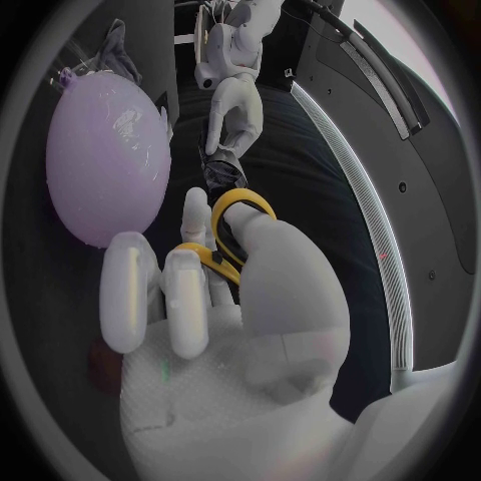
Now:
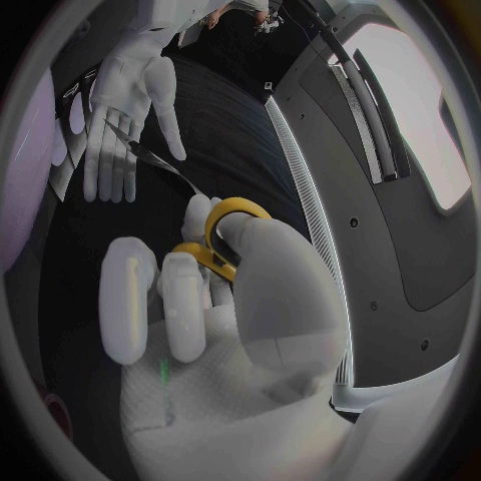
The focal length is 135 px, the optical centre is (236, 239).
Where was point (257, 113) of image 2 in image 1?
[285, 103]
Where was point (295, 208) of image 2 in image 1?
[342, 187]
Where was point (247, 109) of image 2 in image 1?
[275, 103]
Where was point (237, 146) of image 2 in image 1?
[276, 141]
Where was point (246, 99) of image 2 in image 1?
[271, 93]
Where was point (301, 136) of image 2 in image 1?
[333, 112]
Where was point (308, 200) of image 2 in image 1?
[353, 175]
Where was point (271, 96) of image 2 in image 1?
[293, 82]
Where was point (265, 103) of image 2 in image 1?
[290, 90]
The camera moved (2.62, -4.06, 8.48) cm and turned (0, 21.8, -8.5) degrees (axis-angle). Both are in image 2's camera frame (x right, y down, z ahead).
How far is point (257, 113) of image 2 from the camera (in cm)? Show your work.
In image 1: (285, 103)
Lens distortion: too large to triangulate
Depth ≈ 172.9 cm
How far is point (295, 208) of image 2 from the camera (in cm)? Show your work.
In image 1: (342, 187)
Lens distortion: too large to triangulate
Depth ≈ 132.6 cm
